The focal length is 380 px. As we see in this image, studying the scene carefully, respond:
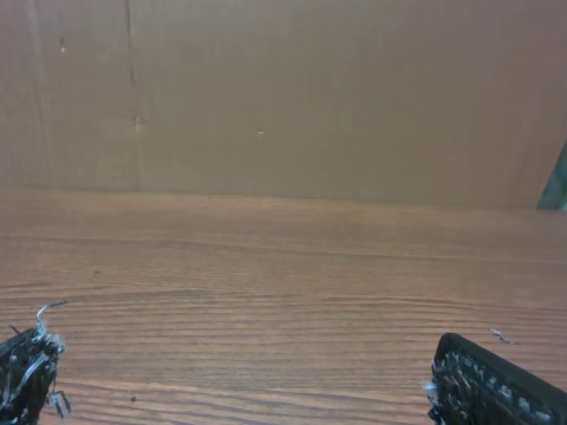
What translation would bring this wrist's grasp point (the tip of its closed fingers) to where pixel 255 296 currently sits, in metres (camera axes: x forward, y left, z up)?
(0.298, 0.021, -0.052)

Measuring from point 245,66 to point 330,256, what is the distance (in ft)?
0.964

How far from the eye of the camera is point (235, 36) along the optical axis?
526 millimetres

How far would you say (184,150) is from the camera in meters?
0.591

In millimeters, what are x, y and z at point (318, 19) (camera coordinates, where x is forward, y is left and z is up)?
(523, -46, 262)

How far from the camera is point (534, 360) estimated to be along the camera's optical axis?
34.7cm

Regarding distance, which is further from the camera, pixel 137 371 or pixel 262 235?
pixel 262 235

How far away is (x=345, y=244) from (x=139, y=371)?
11.48 inches

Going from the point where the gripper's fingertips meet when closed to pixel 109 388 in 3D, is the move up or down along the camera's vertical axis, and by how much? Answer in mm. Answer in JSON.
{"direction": "down", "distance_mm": 100}

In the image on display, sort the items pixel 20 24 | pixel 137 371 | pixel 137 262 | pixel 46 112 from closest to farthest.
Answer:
1. pixel 137 371
2. pixel 137 262
3. pixel 20 24
4. pixel 46 112

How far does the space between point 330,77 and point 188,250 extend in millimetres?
317

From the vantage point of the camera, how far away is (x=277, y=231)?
520 mm

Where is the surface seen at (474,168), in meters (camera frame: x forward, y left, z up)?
(0.626, -0.296, 0.069)

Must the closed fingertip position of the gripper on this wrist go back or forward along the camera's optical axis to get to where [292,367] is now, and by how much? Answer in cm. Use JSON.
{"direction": "forward", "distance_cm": 22.1}

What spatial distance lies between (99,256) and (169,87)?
0.267 metres

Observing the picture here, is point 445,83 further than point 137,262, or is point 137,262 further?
point 445,83

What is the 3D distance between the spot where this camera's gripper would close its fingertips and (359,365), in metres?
0.258

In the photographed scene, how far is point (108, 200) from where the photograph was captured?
1.881 feet

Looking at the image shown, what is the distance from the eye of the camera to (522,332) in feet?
1.240

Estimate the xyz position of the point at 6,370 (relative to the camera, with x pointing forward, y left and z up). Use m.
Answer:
(0.068, 0.053, -0.030)

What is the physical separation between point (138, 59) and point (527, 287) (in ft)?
1.868

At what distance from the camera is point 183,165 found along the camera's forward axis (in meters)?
0.601

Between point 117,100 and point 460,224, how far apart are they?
1.754 ft

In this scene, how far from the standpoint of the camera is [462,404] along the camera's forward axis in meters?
0.087

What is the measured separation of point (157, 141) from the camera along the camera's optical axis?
1.909ft

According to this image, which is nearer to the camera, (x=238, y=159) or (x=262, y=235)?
(x=262, y=235)

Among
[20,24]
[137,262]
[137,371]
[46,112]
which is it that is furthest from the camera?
[46,112]
